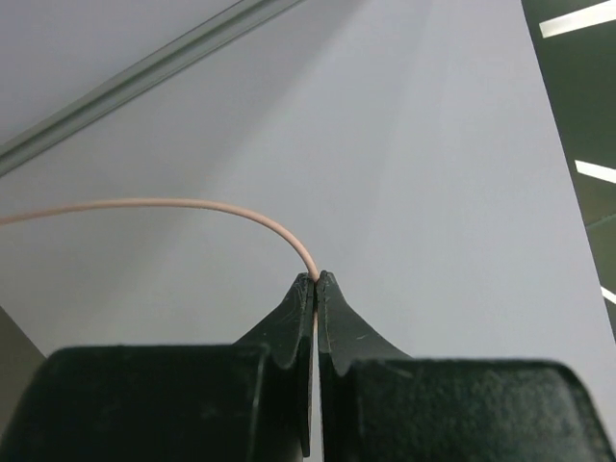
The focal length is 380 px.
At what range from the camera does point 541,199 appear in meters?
0.56

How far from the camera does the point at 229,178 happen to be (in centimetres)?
55.6

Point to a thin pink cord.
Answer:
(193, 204)

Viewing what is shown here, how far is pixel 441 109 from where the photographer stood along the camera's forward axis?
517mm

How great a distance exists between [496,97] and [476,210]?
0.16 metres

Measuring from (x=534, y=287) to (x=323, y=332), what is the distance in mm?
634

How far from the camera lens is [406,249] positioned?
588 millimetres

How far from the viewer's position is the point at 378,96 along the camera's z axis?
51.3cm

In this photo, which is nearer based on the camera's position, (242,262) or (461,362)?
(461,362)

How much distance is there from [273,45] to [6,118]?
37.4 cm

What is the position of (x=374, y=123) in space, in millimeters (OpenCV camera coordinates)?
(86, -151, 525)

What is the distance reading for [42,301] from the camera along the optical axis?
0.65m

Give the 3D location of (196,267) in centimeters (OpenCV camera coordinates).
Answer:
(-18.9, 5.8, 61.0)

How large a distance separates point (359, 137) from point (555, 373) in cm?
52.2

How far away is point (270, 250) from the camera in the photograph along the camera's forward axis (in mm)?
595

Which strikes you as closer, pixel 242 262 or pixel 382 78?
pixel 382 78

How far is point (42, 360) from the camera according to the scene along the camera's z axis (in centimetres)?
66.6
